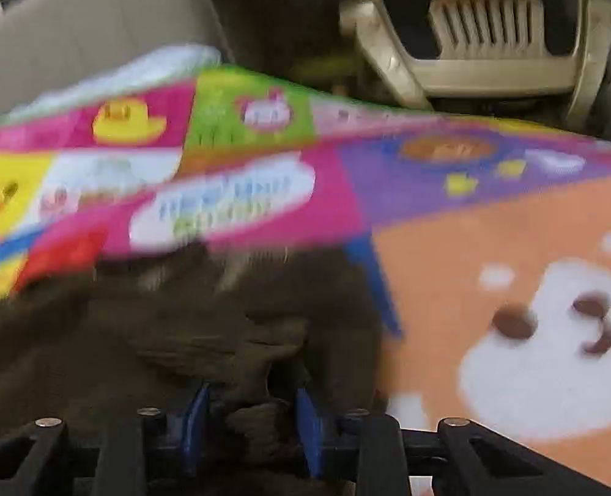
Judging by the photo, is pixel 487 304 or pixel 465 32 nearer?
pixel 487 304

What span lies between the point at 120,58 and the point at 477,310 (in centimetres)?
115.9

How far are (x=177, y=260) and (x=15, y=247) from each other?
235 millimetres

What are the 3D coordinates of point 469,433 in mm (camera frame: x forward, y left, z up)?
(84, -35, -37)

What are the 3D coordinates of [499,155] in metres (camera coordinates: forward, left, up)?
(0.314, -0.145, 0.070)

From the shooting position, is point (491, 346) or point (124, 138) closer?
point (491, 346)

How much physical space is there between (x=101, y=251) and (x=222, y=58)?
0.89 meters

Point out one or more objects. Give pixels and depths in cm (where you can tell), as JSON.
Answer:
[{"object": "crumpled brown sweater", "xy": [98, 347]}, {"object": "bright cartoon play mat", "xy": [520, 249], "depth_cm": 23.1}]

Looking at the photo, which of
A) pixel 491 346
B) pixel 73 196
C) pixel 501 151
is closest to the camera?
pixel 491 346

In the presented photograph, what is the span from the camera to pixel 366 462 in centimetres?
7.3

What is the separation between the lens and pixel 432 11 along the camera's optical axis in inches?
25.82

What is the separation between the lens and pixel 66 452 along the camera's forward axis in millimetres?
74

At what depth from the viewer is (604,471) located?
130 millimetres

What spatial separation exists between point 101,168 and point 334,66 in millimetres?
873

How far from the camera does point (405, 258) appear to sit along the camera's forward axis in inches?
9.70

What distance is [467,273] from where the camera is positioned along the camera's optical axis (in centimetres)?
22.6

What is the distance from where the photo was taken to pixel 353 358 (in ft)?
0.54

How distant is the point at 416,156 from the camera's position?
0.34 metres
